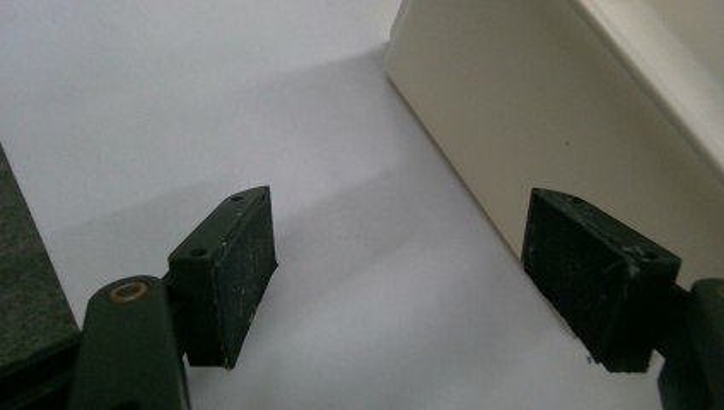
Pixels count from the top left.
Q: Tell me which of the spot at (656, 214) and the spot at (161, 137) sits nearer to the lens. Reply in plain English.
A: Between the spot at (656, 214) and the spot at (161, 137), the one closer to the camera is the spot at (656, 214).
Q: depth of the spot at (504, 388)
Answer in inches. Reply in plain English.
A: The scene depth at the spot at (504, 388) is 5.6 inches.
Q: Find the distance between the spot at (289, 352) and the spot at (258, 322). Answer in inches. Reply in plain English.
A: Measured point to point, the spot at (289, 352) and the spot at (258, 322) are 0.6 inches apart.
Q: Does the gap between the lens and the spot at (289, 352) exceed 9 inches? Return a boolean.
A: False
